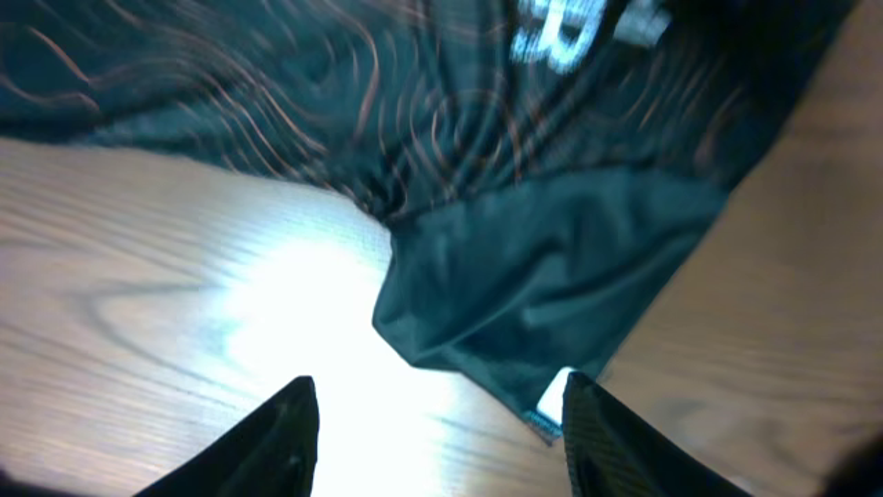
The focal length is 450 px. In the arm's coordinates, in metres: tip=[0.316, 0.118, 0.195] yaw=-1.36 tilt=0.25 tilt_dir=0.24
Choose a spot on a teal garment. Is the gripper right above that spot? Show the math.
Teal garment: pixel (544, 160)
Spot straight below the gripper: (441, 244)
Error right in the image: about 0.064 m
Error up in the image: about 0.055 m
Image right, in the arm's axes = (cos(yaw), sin(yaw)) = (cos(-1.36), sin(-1.36)) = (0.209, -0.978)
Image up, in the arm's axes = (-sin(yaw), cos(yaw)) = (0.978, 0.209)
Move = error right * image right + error up * image up = 0.064 * (0.209, -0.978) + 0.055 * (0.978, 0.209) = (0.067, -0.051) m
Goal = tip + move = (0.316, 0.118) + (0.067, -0.051) = (0.383, 0.067) m
Distance to move = sqrt(0.067^2 + (-0.051)^2) = 0.084 m
Lined up (within 0.02 m)? 0.084 >= 0.02, so no
